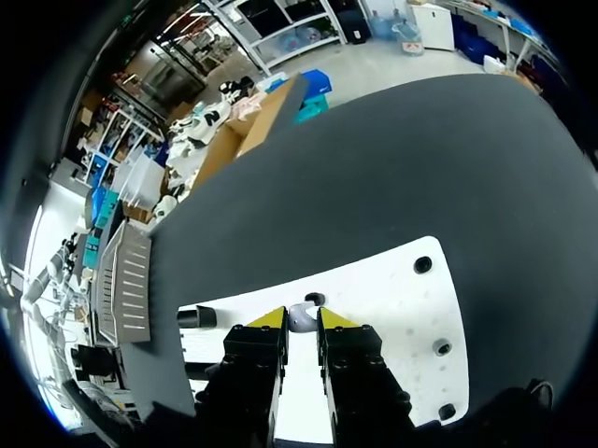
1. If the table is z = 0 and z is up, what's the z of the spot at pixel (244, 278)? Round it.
0 centimetres
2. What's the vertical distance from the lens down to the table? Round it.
15 centimetres
